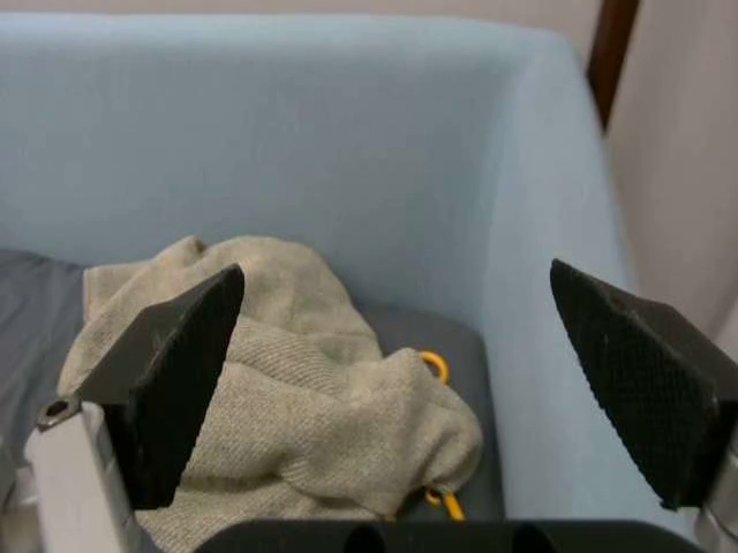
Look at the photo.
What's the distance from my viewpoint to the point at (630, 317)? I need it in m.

~0.089m

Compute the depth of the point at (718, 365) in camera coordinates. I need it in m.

~0.076m

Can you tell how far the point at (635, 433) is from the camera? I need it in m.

~0.088m

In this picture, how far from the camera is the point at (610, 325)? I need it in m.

~0.095m

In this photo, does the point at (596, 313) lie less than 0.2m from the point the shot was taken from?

yes

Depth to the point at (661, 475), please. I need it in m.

~0.081m

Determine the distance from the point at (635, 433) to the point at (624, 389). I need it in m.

~0.008m

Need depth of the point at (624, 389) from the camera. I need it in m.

~0.091m

